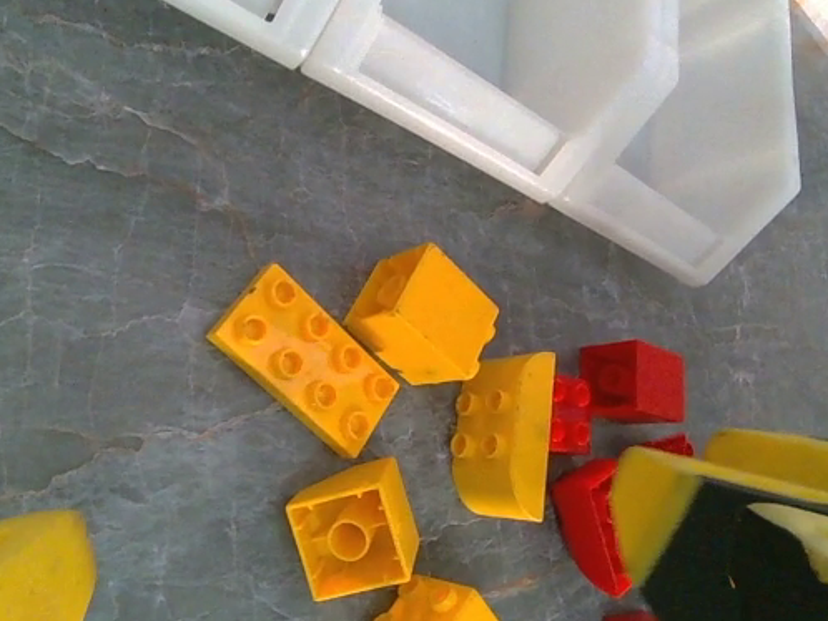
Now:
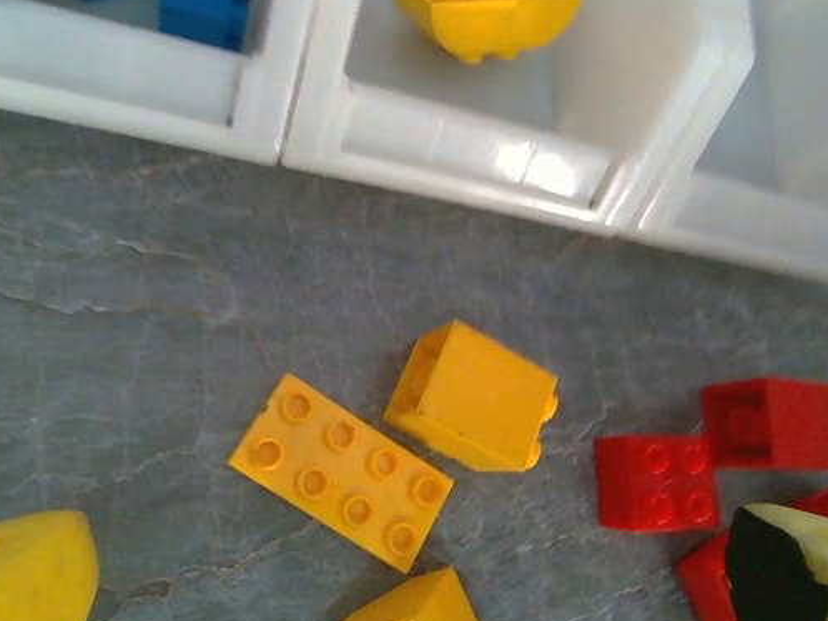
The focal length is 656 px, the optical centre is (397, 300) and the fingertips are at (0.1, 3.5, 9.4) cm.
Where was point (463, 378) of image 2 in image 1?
[434, 292]
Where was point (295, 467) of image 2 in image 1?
[275, 346]
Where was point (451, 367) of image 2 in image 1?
[425, 281]
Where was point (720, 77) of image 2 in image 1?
[651, 90]
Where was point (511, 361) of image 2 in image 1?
[469, 287]
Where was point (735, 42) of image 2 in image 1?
[666, 66]
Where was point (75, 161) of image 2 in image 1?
[90, 18]
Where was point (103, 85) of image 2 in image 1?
out of view
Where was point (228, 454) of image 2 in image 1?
[211, 327]
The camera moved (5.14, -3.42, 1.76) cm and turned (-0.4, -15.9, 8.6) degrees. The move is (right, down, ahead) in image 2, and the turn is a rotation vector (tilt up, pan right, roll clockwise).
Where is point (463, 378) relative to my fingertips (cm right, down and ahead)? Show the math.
Same point in image 1: (434, 292)
Lens distortion: small
Without the rotation = (434, 292) rotated by (0.4, 15.9, -8.6) degrees = (622, 267)
Disparity in x = 622 - 463 = 159 px
Pixels from centre = 622 - 397 = 225 px
Depth = (focal length × move right - pixels from centre × move ahead) / disparity = (656 × 5.14 - 225 × 1.76) / 159 = (3371.84 - 396) / 159 = 2975.84 / 159 = 18.7 cm
Right of the camera = (x - centre x) × depth / focal length = (463 - 397) × 18.7 / 656 = 1.9 cm
Down from the camera = (y - centre y) × depth / focal length = (378 - 300) × 18.7 / 656 = 2.2 cm
From the fingertips = (right, down, depth) - fingertips = (1.9, 2.2, 18.7) - (0.1, 3.5, 9.4) = (1.8, -1.3, 9.3) cm
Would the fingertips close on that exact spot? no
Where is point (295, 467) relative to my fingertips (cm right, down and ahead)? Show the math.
Same point in image 1: (275, 346)
Lens distortion: small
Without the rotation = (275, 346) rotated by (0.4, 15.9, -8.6) degrees = (466, 345)
Disparity in x = 466 - 295 = 171 px
Pixels from centre = 466 - 397 = 69 px
Depth = (focal length × move right - pixels from centre × move ahead) / disparity = (656 × 5.14 - 69 × 1.76) / 171 = (3371.84 - 121.44) / 171 = 3250.4 / 171 = 19.0 cm
Right of the camera = (x - centre x) × depth / focal length = (295 - 397) × 19.0 / 656 = -3.0 cm
Down from the camera = (y - centre y) × depth / focal length = (467 - 300) × 19.0 / 656 = 4.8 cm
From the fingertips = (right, down, depth) - fingertips = (-3.0, 4.8, 19.0) - (0.1, 3.5, 9.4) = (-3.1, 1.3, 9.6) cm
Would the fingertips close on that exact spot? no
